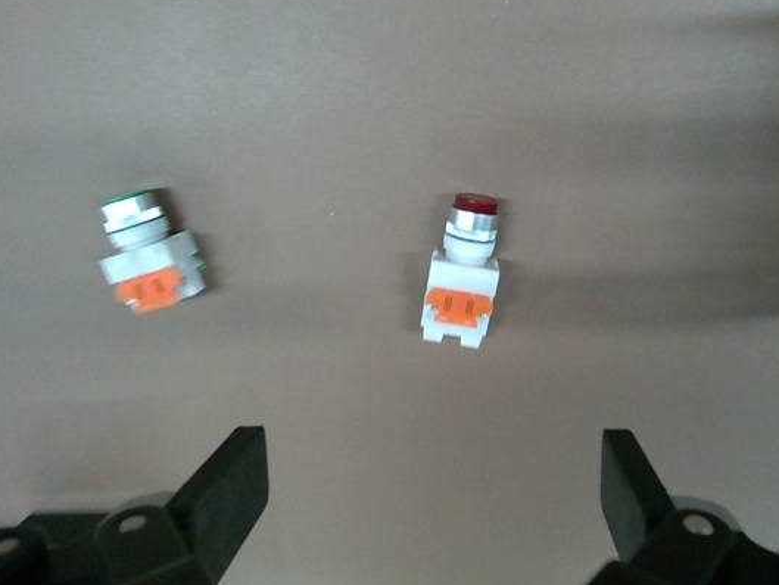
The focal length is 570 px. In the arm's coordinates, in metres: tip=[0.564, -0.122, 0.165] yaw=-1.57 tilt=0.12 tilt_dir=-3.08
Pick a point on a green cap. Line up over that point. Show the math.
Green cap: pixel (149, 257)
Going straight down, the gripper lands at: (448, 304)
Offset right in the picture ≈ -0.158 m
Offset up in the picture ≈ 0.030 m
Picture right, in the arm's axes = (cos(yaw), sin(yaw)) = (cos(-1.57), sin(-1.57)) = (0.001, -1.000)
Picture up, in the arm's axes = (-sin(yaw), cos(yaw)) = (1.000, 0.001)
Move = offset right * picture right + offset up * picture up = -0.158 * (0.001, -1.000) + 0.030 * (1.000, 0.001) = (0.030, 0.158) m
Target = tip + move = (0.564, -0.122) + (0.030, 0.158) = (0.594, 0.036) m
Length of the move = sqrt(0.030^2 + 0.158^2) = 0.161 m
Lined up already (within 0.02 m)? 0.161 >= 0.02, so no
